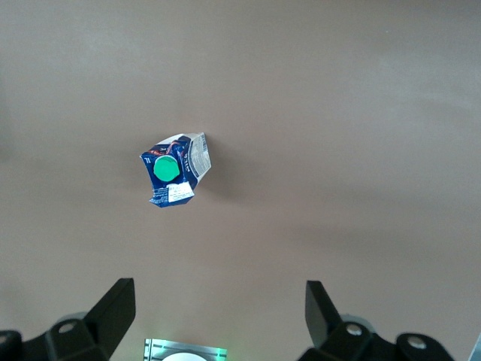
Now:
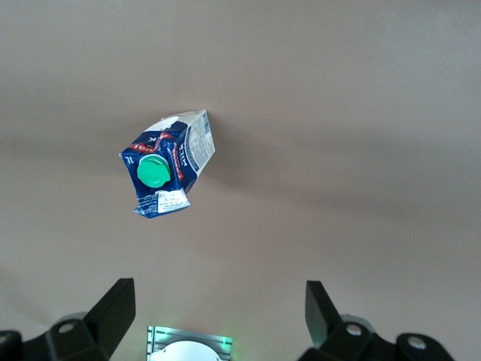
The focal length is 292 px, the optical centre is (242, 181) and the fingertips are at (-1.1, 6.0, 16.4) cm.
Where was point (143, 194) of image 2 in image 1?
[157, 186]
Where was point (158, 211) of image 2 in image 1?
[169, 201]
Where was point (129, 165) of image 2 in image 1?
[147, 164]
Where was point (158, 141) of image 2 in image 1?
[169, 147]
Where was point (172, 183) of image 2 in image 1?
[181, 177]
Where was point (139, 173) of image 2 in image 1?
[155, 169]
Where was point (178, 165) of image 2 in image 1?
[184, 167]
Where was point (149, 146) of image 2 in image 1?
[161, 152]
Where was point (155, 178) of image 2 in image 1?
[168, 173]
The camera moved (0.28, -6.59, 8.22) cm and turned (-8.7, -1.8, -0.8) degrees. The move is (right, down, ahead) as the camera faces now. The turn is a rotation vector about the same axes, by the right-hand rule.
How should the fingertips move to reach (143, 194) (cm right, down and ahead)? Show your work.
Same point in image 1: (157, 186)
Lens distortion: small
With the camera's turn undone = (157, 186) rotated by (8.7, 1.8, 0.8) degrees = (166, 140)
Disparity in y = 140 - 194 = -54 px
Pixels from centre = 140 - 181 = -41 px
Depth = (focal length × move down - pixels from centre × move ahead) / disparity = (292 × (-6.59) - (-41) × 8.22) / (-54) = (-1924.28 - (-337.02)) / (-54) = -1587.26 / (-54) = 29.4 cm
Right of the camera = (x - centre x) × depth / focal length = (143 - 242) × 29.4 / 292 = -10.0 cm
Down from the camera = (y - centre y) × depth / focal length = (194 - 181) × 29.4 / 292 = 1.3 cm
From the fingertips = (right, down, depth) - fingertips = (-10.0, 1.3, 29.4) - (-1.1, 6.0, 16.4) = (-8.9, -4.7, 13.0) cm
Is that point where the fingertips would close? no
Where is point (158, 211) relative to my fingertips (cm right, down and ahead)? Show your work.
Same point in image 1: (169, 201)
Lens distortion: small
With the camera's turn undone = (169, 201) rotated by (8.7, 1.8, 0.8) degrees = (179, 156)
Disparity in y = 156 - 211 = -55 px
Pixels from centre = 156 - 181 = -25 px
Depth = (focal length × move down - pixels from centre × move ahead) / disparity = (292 × (-6.59) - (-25) × 8.22) / (-55) = (-1924.28 - (-205.5)) / (-55) = -1718.78 / (-55) = 31.3 cm
Right of the camera = (x - centre x) × depth / focal length = (158 - 242) × 31.3 / 292 = -9.0 cm
Down from the camera = (y - centre y) × depth / focal length = (211 - 181) × 31.3 / 292 = 3.2 cm
From the fingertips = (right, down, depth) - fingertips = (-9.0, 3.2, 31.3) - (-1.1, 6.0, 16.4) = (-7.9, -2.8, 14.9) cm
Is that point where the fingertips would close? no
